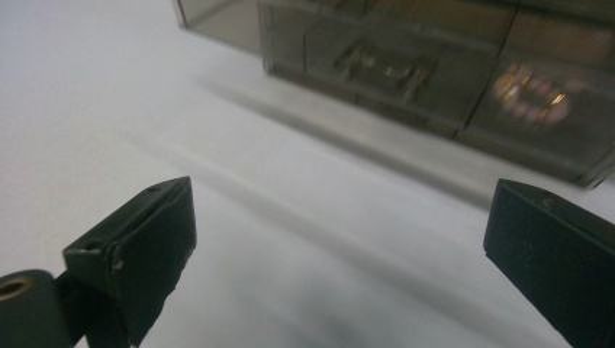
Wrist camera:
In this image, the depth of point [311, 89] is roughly 0.246 metres.
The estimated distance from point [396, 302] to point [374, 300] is 0.010 metres.
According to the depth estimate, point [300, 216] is 0.173 metres from the camera.
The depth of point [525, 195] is 0.078 metres.
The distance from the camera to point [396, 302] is 0.144 metres.
